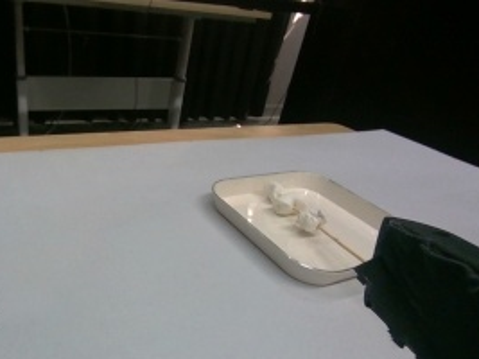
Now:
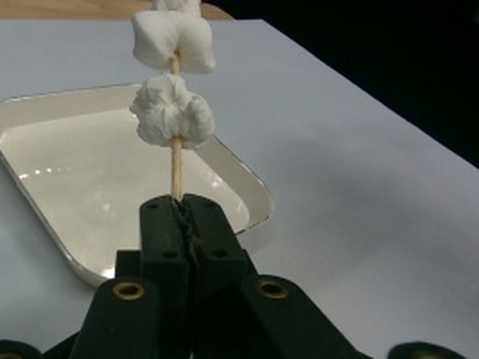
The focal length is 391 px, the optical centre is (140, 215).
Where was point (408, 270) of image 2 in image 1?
out of view
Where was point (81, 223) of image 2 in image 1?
[284, 250]
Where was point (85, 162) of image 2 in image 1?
[275, 218]
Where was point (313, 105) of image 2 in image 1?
[446, 186]
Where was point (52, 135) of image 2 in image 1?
[249, 203]
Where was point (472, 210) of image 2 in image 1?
out of view
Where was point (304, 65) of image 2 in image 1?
[430, 159]
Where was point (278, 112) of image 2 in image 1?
[415, 191]
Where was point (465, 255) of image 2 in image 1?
out of view
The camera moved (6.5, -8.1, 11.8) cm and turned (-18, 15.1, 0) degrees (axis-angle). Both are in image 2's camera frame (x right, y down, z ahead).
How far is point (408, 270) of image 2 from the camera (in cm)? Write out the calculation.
Same point in image 1: out of view, so can't triangulate
Depth ≈ 27.7 cm
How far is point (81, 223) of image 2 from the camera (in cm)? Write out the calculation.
Same point in image 1: (284, 250)
Lens distortion: small
Corrected for the turn = (284, 250) rotated by (18, -15.1, 0) degrees = (176, 126)
Parallax in y = 126 - 223 = -97 px
Pixels from centre = 126 - 215 = -89 px
Depth = (focal length · move down - pixels from centre · move ahead) / parallax = (391 · (-8.1) - (-89) · 11.8) / (-97) = (-3167.1 - (-1050.2)) / (-97) = -2116.9 / (-97) = 21.8 cm
